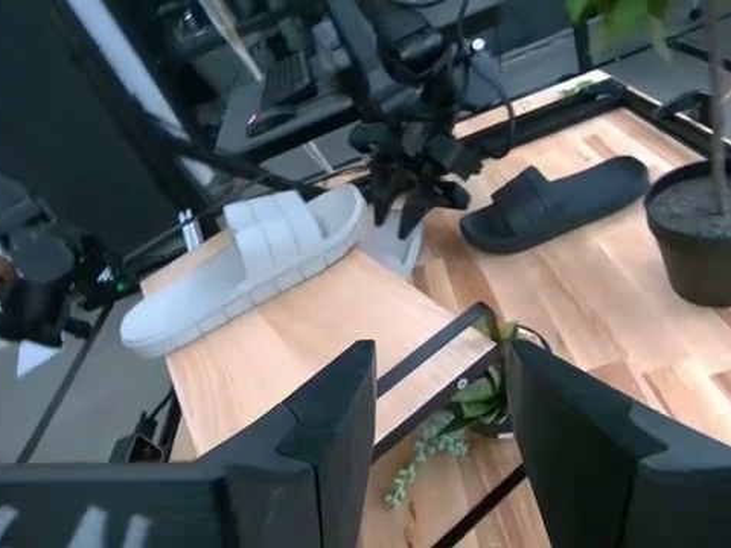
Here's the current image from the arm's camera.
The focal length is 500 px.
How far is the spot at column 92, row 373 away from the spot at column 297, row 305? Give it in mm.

roughly 2577 mm

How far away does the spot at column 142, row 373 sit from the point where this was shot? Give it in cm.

roughly 242.7 cm

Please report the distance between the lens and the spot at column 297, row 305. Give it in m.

roughly 0.448 m

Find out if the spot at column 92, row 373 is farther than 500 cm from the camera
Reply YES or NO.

NO

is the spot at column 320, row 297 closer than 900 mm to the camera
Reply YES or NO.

YES

